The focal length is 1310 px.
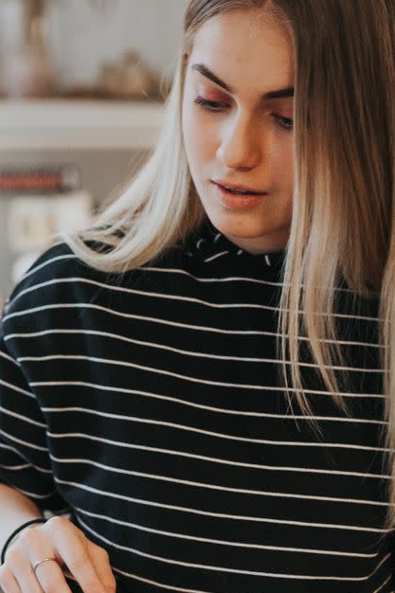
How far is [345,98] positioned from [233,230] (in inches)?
5.7

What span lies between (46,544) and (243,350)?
27 cm

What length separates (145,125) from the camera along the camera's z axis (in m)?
3.04

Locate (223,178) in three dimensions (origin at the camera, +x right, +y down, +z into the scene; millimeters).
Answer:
(21, -97, 1097)

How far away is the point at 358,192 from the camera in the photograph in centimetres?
112

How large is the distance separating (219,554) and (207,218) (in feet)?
1.05

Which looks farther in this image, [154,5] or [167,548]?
[154,5]

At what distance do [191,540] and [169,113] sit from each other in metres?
0.39

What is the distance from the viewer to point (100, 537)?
1.16 meters

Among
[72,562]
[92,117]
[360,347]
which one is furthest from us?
[92,117]

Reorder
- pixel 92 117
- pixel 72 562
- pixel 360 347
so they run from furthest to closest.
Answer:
pixel 92 117 > pixel 360 347 > pixel 72 562

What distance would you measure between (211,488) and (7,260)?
6.54ft

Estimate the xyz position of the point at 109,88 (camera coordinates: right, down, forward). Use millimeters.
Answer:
(-210, -494, 3176)

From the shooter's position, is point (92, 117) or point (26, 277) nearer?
point (26, 277)

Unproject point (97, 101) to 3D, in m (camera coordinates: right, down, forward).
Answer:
(-0.23, -0.45, 3.11)

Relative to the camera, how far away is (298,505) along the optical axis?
1.12m

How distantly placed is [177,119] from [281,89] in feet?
0.53

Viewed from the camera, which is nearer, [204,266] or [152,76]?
[204,266]

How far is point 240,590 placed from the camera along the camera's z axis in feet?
3.64

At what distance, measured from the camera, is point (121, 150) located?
3.06m

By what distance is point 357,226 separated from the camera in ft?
3.69

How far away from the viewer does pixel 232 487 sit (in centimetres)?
113

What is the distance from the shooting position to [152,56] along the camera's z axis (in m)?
3.53
